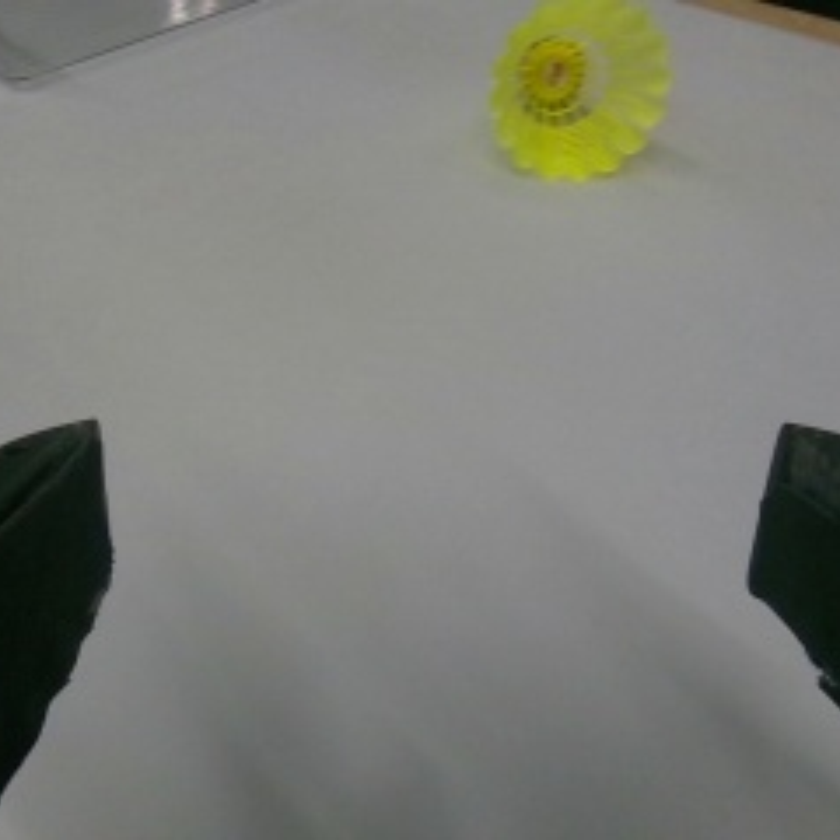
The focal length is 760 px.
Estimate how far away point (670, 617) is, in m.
0.165
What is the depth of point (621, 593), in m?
0.169
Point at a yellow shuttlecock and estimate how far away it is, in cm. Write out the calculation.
Position in the image: (582, 71)
Edges: (495, 91), (666, 91)
Apparent size = 666 - 495 = 171 px
Actual size: about 6.1 cm
Depth = focal length * actual size / apparent size = 760 * 6.1 / 171 = 27.1 cm
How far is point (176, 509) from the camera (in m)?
0.188
